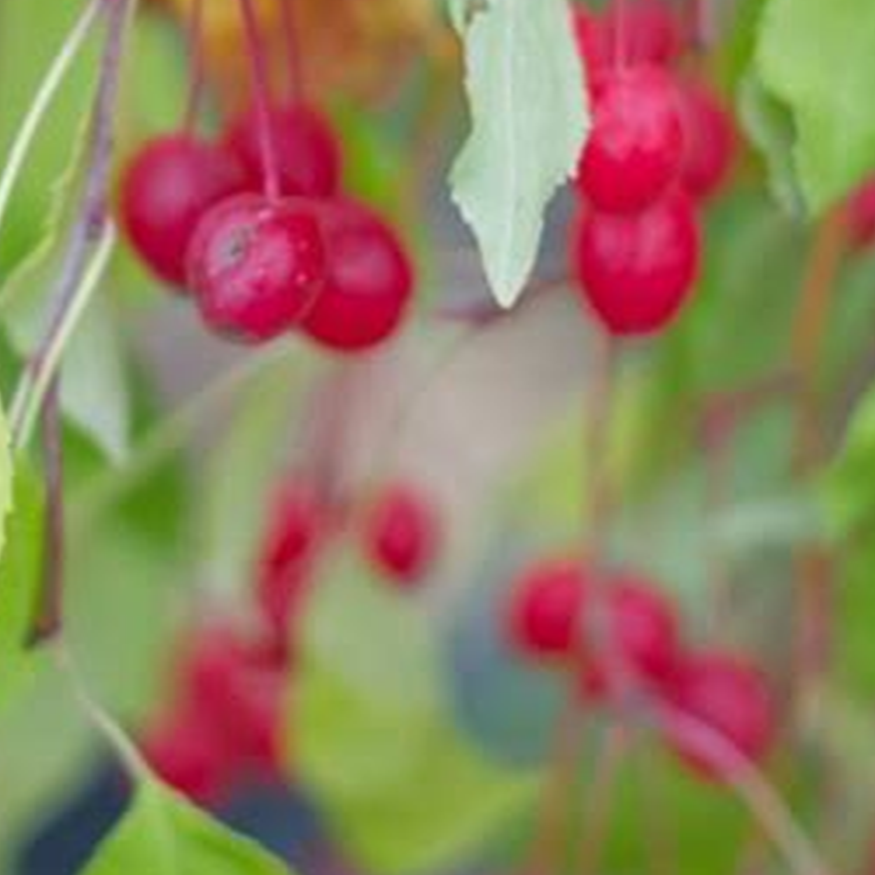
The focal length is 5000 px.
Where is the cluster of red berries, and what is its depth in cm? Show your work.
Position in the image: (642, 169)
Edge pixels: (638, 334), (649, 1)
Size in pixels = √((649 − 638)² + (334 − 1)²) = 333 px
True size ≈ 2.4 cm
Depth = focal length × true size ÷ size in pixels = 5000 × 2.4 ÷ 333 = 36.0 cm
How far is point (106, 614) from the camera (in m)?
0.50
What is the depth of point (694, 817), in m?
0.52
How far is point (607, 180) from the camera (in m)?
0.35
